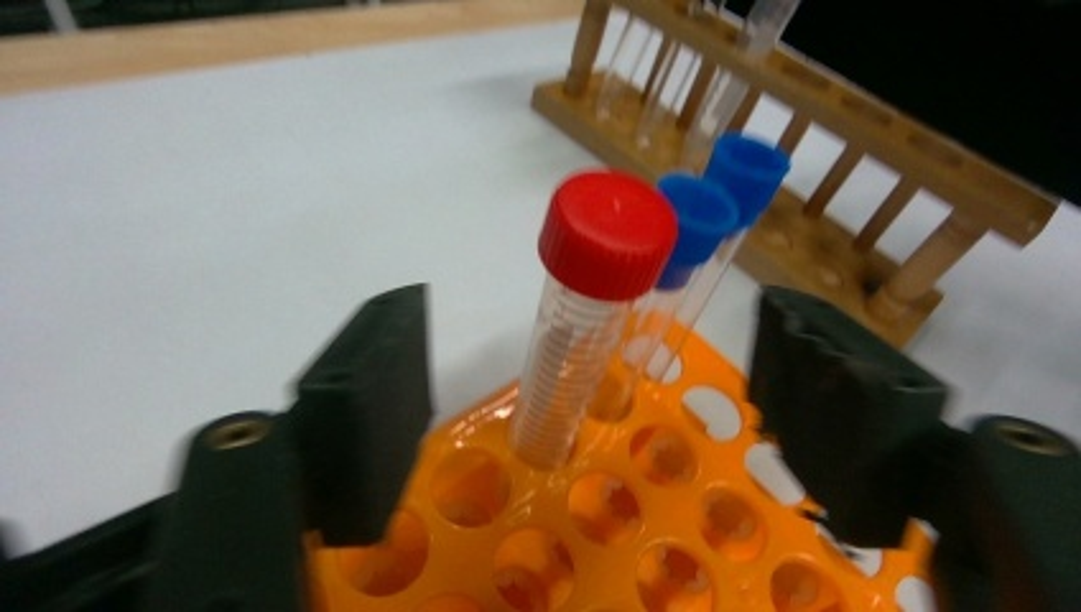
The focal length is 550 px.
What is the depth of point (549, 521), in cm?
12.4
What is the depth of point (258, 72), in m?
0.307
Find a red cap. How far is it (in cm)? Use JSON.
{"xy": [610, 230], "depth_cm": 8.2}
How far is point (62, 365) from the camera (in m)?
0.176
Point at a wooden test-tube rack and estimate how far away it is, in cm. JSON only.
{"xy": [801, 253], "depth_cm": 27.1}
